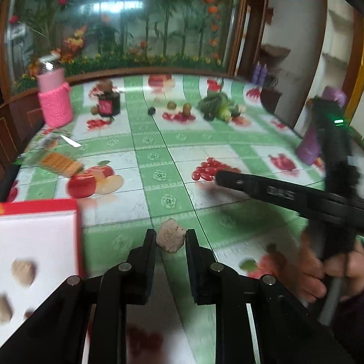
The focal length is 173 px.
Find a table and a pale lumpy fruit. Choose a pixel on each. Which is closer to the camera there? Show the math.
Table: pixel (161, 157), depth ≈ 29.2 cm
Pale lumpy fruit: pixel (170, 237), depth ≈ 12.8 cm
Compare the depths: 12.8 < 29.2
Closer: pale lumpy fruit
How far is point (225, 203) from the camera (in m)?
0.238
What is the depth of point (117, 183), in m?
0.243
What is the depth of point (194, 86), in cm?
51.6
